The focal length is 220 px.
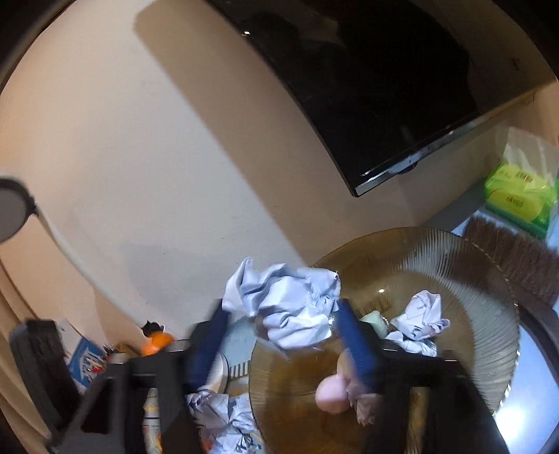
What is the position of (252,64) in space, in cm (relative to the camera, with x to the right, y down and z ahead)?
(-3.7, -22.2, 19.4)

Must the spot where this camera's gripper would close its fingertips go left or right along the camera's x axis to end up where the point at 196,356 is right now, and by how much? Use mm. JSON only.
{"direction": "left", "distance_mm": 33}

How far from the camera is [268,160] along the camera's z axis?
0.258 m

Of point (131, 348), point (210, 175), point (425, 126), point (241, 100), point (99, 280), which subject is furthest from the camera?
point (131, 348)

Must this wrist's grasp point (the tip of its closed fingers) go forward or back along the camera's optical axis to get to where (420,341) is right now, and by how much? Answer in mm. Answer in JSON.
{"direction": "forward", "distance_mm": 22}

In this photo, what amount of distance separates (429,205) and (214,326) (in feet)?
1.196

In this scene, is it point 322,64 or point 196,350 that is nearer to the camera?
point 196,350

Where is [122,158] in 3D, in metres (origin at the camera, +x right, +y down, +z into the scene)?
(-0.228, -0.125, 0.229)

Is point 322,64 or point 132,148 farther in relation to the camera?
point 132,148

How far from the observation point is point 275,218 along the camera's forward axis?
0.295 meters

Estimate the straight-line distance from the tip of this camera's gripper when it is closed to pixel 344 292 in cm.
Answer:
16.3

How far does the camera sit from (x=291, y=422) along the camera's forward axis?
16.2cm

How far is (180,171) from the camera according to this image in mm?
252

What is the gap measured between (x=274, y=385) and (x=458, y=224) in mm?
357

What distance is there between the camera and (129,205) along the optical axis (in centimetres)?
26.3

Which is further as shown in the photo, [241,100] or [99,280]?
[99,280]

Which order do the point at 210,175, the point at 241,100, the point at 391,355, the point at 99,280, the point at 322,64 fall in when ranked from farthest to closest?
the point at 99,280
the point at 210,175
the point at 241,100
the point at 322,64
the point at 391,355

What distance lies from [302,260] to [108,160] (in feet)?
1.116

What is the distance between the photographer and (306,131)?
0.243m

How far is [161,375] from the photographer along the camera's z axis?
56mm

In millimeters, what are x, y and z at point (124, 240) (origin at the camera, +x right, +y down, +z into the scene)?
(-259, -9, 287)

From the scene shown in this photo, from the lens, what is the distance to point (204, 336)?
0.082 m

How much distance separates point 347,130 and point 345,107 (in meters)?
0.020

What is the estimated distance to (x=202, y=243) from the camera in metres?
0.303

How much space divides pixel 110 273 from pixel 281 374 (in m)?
0.352

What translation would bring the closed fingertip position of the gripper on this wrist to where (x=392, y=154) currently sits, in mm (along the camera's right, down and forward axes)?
(96, -117, 32)

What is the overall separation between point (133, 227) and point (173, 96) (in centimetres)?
20.1
